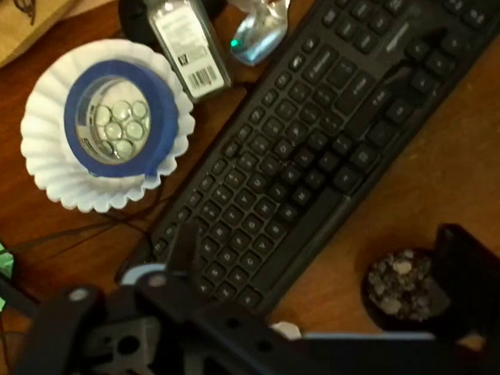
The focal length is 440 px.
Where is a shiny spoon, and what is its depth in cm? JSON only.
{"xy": [260, 34], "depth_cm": 37.4}
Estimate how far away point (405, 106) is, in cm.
35.9
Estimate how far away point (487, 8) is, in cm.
34.2
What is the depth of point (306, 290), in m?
0.40
